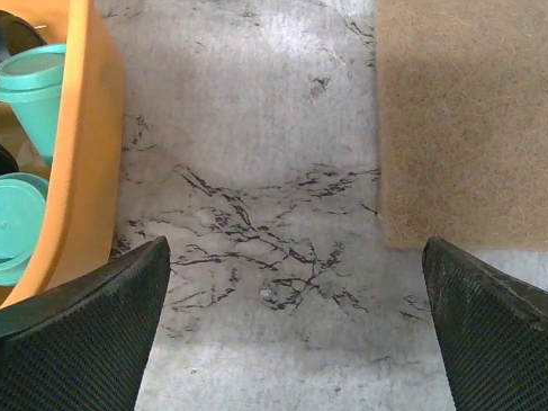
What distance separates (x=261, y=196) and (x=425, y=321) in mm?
83

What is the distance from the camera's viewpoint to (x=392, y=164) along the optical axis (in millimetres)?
181

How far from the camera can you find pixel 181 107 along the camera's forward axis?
7.84 inches

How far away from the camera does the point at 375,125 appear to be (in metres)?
0.191

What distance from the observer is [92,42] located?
0.467ft

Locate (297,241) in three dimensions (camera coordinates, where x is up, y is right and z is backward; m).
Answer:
(-0.015, 0.010, -0.182)

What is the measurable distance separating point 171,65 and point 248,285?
0.106 m

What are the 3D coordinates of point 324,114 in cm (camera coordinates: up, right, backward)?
(4.0, 2.3, -19.4)

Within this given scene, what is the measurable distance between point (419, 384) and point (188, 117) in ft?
0.478

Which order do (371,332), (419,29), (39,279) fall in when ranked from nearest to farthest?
(39,279), (371,332), (419,29)

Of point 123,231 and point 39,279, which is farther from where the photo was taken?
point 123,231

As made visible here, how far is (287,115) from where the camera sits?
195mm

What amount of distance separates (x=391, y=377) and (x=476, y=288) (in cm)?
8.1

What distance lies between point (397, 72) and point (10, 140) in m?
0.170

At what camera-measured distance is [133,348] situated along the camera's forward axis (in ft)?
0.398

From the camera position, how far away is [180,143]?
0.195 m

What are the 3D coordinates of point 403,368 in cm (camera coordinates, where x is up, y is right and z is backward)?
(-6.3, 5.0, -16.8)

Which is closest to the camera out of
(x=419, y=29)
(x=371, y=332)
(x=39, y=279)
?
(x=39, y=279)

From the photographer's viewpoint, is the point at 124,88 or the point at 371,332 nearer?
the point at 371,332

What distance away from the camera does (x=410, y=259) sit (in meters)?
0.177

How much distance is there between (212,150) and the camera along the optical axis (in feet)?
0.635

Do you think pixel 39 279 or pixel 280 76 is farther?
pixel 280 76

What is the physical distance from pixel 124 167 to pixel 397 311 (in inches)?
5.09
